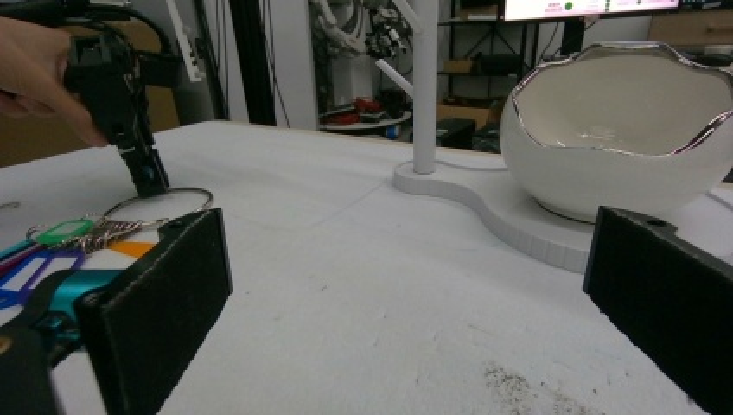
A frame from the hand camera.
Q: Depth order question: does the surface at <232, 132> come after the glossy jagged-rimmed bowl @ <619, 130> going away from the camera? Format: JSON
A: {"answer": true}
Q: If I'm looking through this camera, how far away is the surface at <512, 396>? In mm, please. Format: JSON
A: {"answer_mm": 147}
Q: Tell me the distance between the glossy jagged-rimmed bowl @ <619, 130> and the surface at <529, 172>. In mm, please. Format: JSON
A: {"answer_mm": 96}
Q: Does the surface at <720, 213> or the surface at <630, 291> sit farther from the camera? Format: JSON
A: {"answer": "surface at <720, 213>"}
Q: For my depth test, please say which of the surface at <284, 61> and the surface at <25, 80> is the farther object. Format: JSON
A: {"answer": "surface at <284, 61>"}
Q: Tell me the distance from the viewpoint to the surface at <529, 172>. In mm, please. Format: JSON
A: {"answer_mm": 242}
